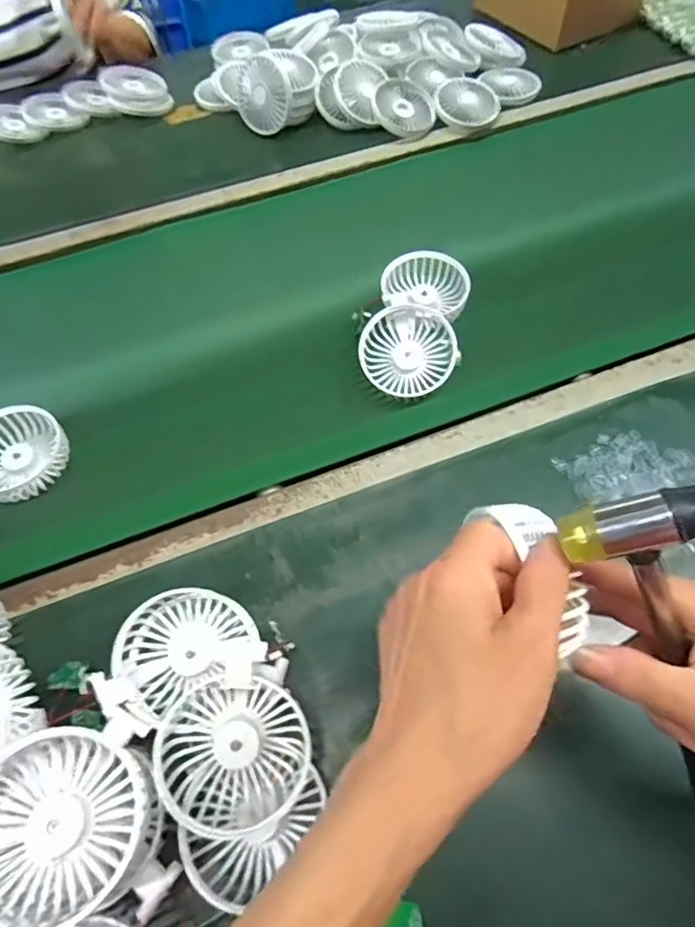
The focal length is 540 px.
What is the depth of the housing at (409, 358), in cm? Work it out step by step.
Edges: (357, 352), (460, 352)
True span ~ 9.9 cm
Span in the image = 460 - 357 = 103 px
Depth = focal length * true span / span in the image = 540 * 9.9 / 103 = 51.9 cm
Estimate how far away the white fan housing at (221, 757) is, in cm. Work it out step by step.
Edges: (232, 689), (232, 839)
True span ~ 9.3 cm
Span in the image = 839 - 689 = 150 px
Depth = focal length * true span / span in the image = 540 * 9.3 / 150 = 33.5 cm
